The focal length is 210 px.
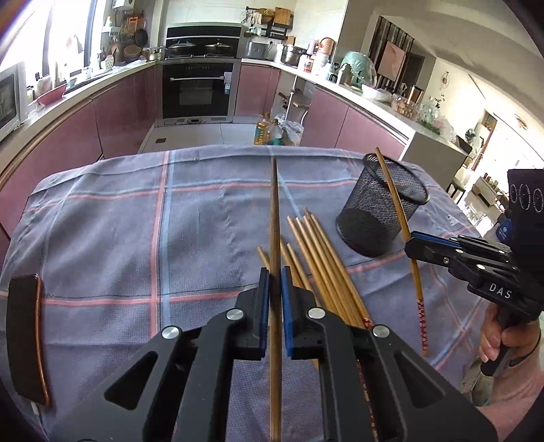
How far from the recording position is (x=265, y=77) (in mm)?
1905

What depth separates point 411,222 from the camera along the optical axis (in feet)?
0.998

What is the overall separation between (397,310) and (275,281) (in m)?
0.169

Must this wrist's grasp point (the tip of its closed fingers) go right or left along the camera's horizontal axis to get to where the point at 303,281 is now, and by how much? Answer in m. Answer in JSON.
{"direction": "right", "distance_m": 0.029}

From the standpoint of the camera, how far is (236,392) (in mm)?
117

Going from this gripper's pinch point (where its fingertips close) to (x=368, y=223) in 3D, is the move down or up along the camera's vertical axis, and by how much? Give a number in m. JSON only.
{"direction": "up", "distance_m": 0.031}

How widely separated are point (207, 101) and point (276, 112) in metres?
0.798

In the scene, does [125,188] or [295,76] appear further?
[295,76]

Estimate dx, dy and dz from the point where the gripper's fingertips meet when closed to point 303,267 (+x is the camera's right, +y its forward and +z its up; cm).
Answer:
(3.0, 8.1, -1.4)

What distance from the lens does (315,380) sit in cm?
13.2

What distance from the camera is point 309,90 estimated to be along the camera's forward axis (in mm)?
1337

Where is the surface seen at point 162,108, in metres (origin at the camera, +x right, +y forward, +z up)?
(-1.219, 1.818, 1.218)

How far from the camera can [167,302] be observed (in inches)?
6.14

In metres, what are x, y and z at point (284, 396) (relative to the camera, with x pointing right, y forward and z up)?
(0.008, 0.120, -0.138)

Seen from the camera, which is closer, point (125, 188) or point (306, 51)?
point (125, 188)

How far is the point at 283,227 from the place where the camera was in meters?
0.247

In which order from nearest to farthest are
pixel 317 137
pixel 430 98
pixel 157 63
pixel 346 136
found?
pixel 346 136 → pixel 317 137 → pixel 157 63 → pixel 430 98

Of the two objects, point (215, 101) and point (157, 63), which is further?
point (215, 101)

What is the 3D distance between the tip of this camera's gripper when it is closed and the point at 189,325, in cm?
8.8

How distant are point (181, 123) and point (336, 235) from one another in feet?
7.853

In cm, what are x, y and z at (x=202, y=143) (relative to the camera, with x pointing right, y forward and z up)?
(-66.7, 180.0, 71.4)

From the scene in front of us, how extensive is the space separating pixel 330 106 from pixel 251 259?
1.150m

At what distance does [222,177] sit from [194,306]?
18.4cm

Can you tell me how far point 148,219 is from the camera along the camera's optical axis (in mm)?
211

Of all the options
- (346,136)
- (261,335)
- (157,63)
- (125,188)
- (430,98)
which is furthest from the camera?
(430,98)

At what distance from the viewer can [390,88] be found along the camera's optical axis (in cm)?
278.8

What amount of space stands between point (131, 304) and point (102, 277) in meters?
0.046
